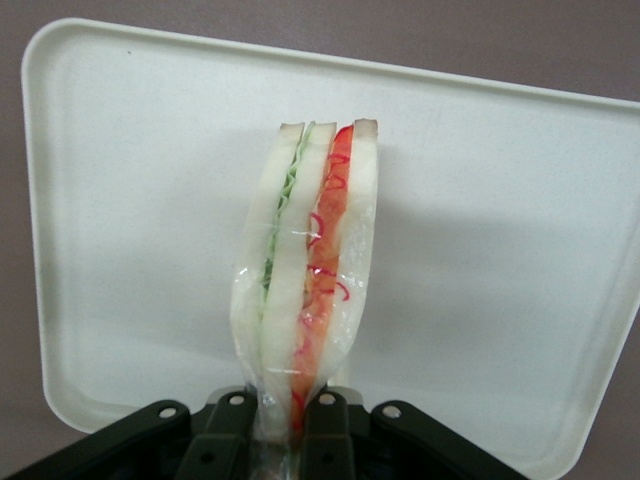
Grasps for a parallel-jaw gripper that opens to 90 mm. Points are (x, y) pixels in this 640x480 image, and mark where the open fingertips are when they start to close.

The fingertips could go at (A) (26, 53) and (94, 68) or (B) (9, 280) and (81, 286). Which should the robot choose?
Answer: B

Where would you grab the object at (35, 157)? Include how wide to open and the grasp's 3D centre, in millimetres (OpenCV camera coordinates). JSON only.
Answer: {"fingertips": [[16, 258], [72, 262]], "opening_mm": 36, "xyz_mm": [-180, 10, 250]}

